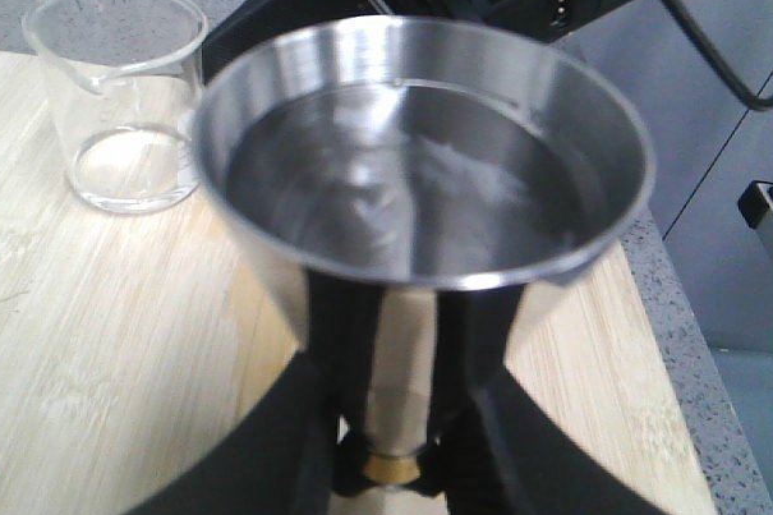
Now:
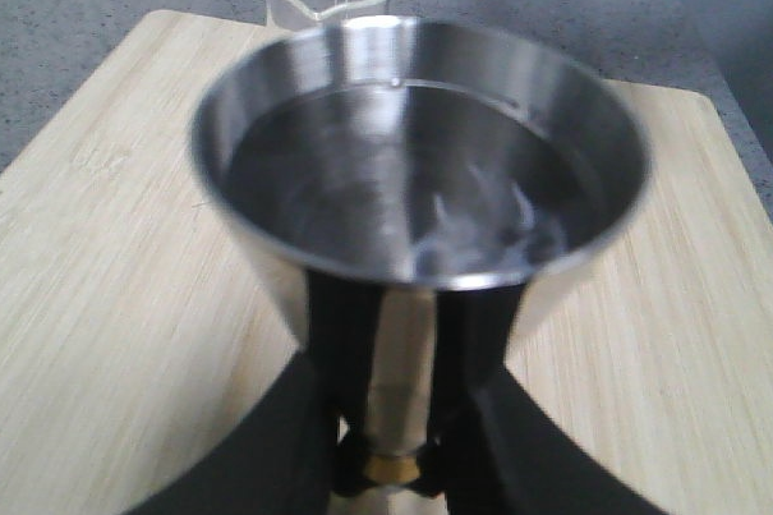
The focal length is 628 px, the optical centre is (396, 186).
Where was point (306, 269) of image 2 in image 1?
on the gripper
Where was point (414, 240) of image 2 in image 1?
moved
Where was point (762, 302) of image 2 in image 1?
[618, 385]
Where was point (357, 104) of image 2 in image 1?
moved
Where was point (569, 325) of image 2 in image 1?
hidden
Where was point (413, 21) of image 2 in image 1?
moved
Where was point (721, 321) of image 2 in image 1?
[572, 415]
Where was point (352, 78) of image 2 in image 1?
moved
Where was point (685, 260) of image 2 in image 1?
[539, 337]
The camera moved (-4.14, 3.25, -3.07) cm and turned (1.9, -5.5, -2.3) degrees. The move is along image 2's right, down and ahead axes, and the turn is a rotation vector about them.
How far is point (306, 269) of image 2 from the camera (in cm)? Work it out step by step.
In image 1: it moves with the camera, so can't triangulate
Estimated depth ~ 5.9 cm
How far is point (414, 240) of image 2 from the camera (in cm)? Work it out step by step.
In image 1: it moved, so can't triangulate
Estimated depth ~ 10.0 cm
